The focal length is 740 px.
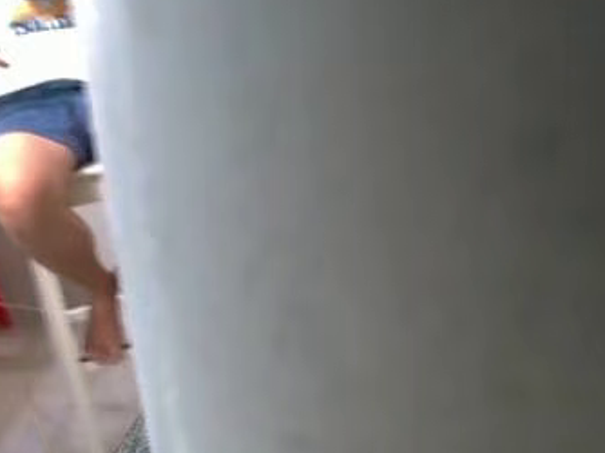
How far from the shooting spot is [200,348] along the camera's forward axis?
5.3 cm

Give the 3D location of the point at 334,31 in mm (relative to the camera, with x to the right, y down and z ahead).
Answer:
(2, -11, 42)

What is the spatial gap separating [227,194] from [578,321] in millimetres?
24

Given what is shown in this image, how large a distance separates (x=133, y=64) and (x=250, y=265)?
0.015m

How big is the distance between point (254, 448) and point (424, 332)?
16mm

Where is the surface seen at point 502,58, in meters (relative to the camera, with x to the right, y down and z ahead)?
(0.011, -0.009, 0.040)

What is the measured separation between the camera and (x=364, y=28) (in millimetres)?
42

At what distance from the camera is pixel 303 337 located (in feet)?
0.162

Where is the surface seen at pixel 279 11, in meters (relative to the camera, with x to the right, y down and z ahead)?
(-0.001, -0.012, 0.042)

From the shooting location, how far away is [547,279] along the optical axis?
0.044 meters

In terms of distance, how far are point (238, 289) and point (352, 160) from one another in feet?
0.040

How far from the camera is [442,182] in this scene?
4.3 centimetres

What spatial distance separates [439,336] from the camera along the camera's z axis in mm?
47

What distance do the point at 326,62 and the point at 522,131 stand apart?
1.2cm

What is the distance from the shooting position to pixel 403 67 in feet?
0.137

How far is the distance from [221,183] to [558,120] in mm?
21

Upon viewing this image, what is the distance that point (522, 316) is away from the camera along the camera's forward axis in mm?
46

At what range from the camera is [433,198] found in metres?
0.044
